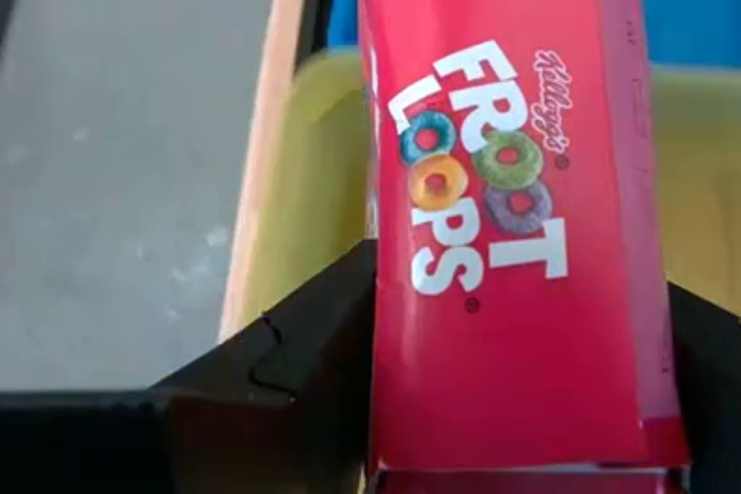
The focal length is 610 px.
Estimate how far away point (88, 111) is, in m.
1.243
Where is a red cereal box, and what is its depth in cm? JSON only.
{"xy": [524, 337], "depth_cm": 6.5}
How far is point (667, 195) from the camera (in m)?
0.207
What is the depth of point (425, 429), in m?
0.065
